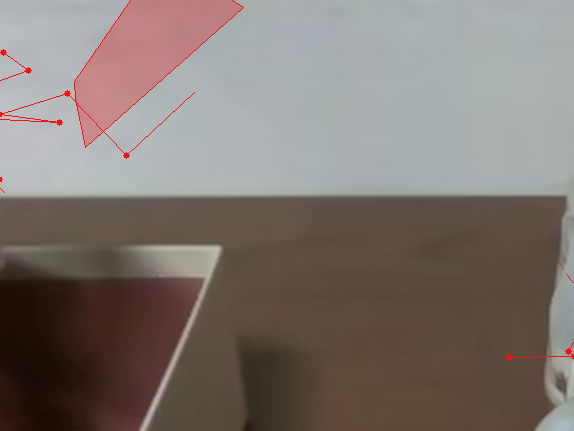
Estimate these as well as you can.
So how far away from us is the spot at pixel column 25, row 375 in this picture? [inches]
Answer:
roughly 15.7 inches
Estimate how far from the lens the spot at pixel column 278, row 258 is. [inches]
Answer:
roughly 21.4 inches
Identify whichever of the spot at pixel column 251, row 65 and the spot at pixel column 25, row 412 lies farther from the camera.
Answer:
the spot at pixel column 251, row 65
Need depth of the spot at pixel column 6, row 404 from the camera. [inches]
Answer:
roughly 16.1 inches
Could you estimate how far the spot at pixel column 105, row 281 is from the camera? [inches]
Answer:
roughly 14.6 inches
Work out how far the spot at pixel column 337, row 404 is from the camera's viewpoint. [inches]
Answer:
roughly 15.5 inches
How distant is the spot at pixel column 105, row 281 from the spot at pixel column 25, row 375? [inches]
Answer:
roughly 2.7 inches
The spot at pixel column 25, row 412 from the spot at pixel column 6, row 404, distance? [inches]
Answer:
roughly 0.4 inches
